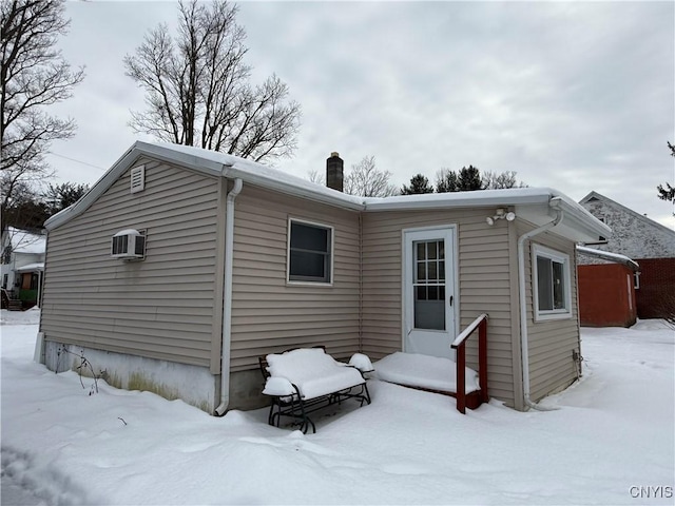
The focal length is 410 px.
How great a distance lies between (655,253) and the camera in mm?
19766

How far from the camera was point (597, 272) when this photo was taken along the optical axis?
1584 centimetres

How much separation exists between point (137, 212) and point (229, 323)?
8.90ft

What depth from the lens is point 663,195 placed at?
60.1 ft

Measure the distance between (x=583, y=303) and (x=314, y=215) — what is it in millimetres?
14663

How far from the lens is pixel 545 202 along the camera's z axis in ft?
16.3

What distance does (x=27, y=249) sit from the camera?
88.3 feet

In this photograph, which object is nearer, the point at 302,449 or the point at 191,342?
the point at 302,449

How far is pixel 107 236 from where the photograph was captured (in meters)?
6.79

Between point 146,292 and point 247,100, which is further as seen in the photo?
point 247,100

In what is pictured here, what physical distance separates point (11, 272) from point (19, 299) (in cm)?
438

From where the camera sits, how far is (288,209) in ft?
18.3

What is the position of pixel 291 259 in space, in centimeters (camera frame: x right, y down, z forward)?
(-64, 10, 570)

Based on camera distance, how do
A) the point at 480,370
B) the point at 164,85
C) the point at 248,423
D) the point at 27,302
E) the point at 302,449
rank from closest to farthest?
the point at 302,449, the point at 248,423, the point at 480,370, the point at 164,85, the point at 27,302

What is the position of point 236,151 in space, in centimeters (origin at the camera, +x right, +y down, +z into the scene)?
(-468, -472, 1902)

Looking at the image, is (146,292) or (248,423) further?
(146,292)

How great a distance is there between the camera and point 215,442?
3764mm

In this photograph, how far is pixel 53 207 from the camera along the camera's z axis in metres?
29.1

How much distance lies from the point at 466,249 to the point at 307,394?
2928mm

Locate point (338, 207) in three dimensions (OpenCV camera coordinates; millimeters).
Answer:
(8, -704, 6285)

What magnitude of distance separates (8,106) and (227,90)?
8364mm

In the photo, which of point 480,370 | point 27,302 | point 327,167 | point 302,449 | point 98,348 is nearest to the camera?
point 302,449

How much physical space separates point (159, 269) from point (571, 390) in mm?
6621
